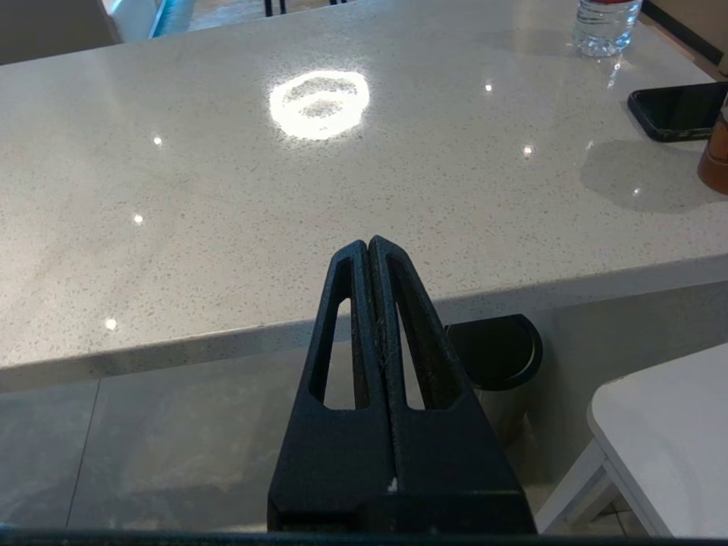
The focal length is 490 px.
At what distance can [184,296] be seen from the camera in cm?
39.5

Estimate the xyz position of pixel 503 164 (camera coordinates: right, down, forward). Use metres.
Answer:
(0.132, -0.103, 0.475)

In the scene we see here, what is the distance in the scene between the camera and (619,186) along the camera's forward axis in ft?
1.460

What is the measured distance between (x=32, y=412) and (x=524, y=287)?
4.434ft

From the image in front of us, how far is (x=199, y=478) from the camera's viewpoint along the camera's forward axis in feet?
3.582

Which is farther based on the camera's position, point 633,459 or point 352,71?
point 352,71

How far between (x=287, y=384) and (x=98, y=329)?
89.0 centimetres

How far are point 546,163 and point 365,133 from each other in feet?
0.609

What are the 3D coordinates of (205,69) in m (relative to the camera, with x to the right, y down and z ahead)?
(-0.221, -0.282, 0.659)

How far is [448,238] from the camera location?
0.418m

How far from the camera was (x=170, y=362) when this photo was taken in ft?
1.245

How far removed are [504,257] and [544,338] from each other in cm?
64.5

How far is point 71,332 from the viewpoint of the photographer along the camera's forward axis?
1.237 ft

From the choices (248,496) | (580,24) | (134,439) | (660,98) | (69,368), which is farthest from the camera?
(134,439)

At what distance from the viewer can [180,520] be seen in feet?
3.380

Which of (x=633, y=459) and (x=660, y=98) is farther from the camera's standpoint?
(x=660, y=98)

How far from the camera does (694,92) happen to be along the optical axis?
0.508 m

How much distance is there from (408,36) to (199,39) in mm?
319

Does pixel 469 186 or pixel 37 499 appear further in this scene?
pixel 37 499

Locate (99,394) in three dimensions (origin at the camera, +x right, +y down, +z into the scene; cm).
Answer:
(-70.9, 32.6, 124.3)

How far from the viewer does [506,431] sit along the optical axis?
3.450 feet

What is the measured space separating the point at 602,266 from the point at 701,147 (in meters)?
0.189

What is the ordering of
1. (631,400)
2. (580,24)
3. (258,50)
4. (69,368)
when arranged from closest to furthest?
(69,368)
(631,400)
(580,24)
(258,50)
